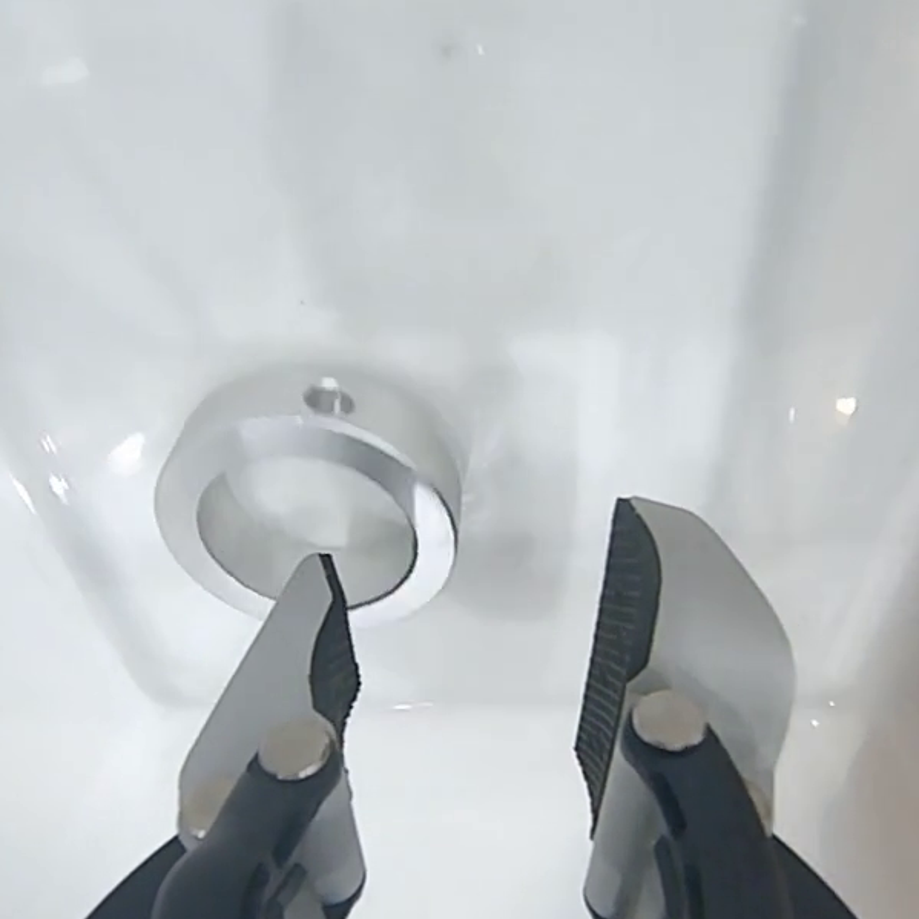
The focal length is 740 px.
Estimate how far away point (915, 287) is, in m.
0.111
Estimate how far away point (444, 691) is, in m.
0.182
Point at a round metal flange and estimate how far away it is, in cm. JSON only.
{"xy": [292, 462], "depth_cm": 13.6}
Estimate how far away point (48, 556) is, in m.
0.152
